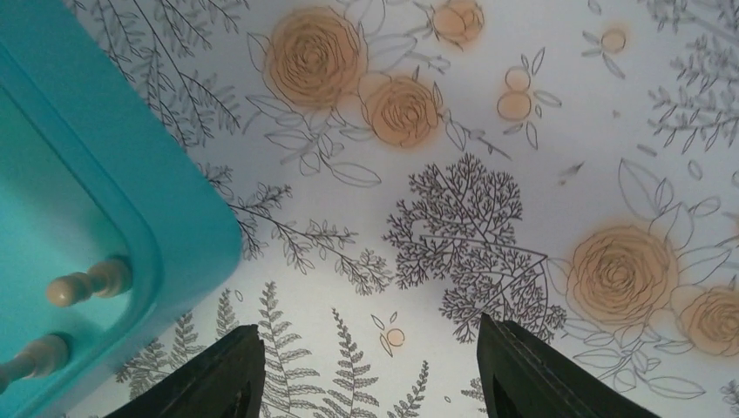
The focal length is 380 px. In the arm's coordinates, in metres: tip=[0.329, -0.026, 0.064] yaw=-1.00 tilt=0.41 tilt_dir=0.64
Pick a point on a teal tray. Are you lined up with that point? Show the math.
Teal tray: pixel (109, 195)
Spot straight below the gripper: (384, 291)
Error right in the picture ≈ -0.072 m
Error up in the picture ≈ 0.039 m
Picture right, in the arm's axes = (cos(yaw), sin(yaw)) = (cos(-1.00), sin(-1.00)) = (0.540, -0.841)
Picture up, in the arm's axes = (-sin(yaw), cos(yaw)) = (0.841, 0.540)
Move = error right * picture right + error up * picture up = -0.072 * (0.540, -0.841) + 0.039 * (0.841, 0.540) = (-0.006, 0.082) m
New position = tip + move = (0.329, -0.026) + (-0.006, 0.082) = (0.323, 0.056) m
Length of the move = sqrt((-0.006)^2 + 0.082^2) = 0.082 m
Lined up (within 0.02 m)? 0.082 >= 0.02, so no
